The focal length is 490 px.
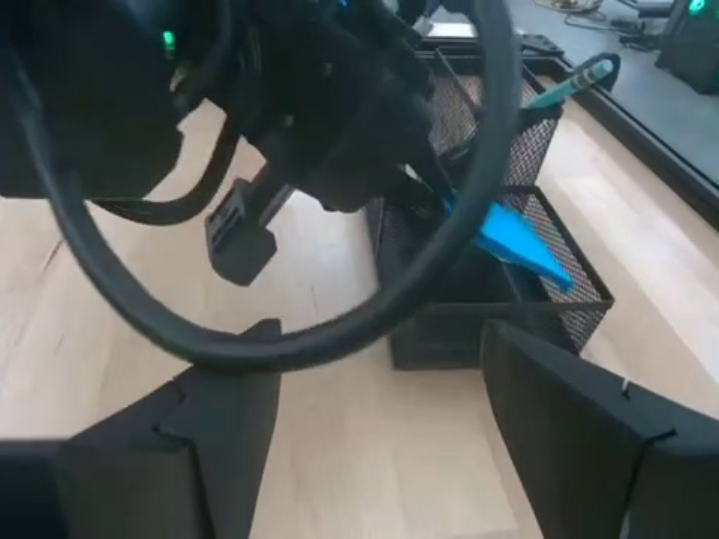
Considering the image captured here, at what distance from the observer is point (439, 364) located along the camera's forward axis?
264mm

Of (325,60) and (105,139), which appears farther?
(325,60)

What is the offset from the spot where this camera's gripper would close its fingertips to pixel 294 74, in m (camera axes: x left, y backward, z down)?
(0.028, -0.048, -0.082)

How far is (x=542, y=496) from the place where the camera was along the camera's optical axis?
0.277ft

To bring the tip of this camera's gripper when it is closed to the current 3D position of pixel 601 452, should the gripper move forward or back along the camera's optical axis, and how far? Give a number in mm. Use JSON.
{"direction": "back", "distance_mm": 40}

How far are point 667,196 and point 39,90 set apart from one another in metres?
0.454

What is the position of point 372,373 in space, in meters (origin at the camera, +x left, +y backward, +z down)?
(-0.007, -0.263, 0.056)

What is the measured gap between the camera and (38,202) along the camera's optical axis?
0.350m

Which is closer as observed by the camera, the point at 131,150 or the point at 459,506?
the point at 131,150

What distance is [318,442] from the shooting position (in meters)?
0.231

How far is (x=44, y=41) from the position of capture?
104 millimetres

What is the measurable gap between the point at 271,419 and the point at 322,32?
118 mm

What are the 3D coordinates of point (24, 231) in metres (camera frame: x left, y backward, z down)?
(0.232, -0.325, -0.026)

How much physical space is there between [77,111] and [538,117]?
255mm

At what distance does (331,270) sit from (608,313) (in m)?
0.178

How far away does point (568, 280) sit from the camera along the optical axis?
0.872ft

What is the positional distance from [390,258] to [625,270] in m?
0.169

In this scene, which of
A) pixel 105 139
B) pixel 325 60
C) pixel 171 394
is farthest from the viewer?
pixel 325 60

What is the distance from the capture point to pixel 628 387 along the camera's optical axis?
0.076 metres

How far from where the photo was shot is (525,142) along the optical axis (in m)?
0.304

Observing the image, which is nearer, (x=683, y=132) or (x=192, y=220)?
(x=192, y=220)

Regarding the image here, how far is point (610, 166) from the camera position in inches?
17.53

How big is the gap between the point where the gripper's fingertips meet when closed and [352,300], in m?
0.192

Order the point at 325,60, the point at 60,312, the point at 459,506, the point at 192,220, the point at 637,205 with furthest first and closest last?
the point at 637,205 → the point at 192,220 → the point at 60,312 → the point at 459,506 → the point at 325,60

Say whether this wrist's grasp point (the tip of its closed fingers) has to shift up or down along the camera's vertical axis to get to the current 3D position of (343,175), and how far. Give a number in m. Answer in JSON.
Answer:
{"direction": "up", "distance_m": 0.052}

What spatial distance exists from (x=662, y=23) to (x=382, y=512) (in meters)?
4.124

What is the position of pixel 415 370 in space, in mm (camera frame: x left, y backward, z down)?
(-30, -266, 55)
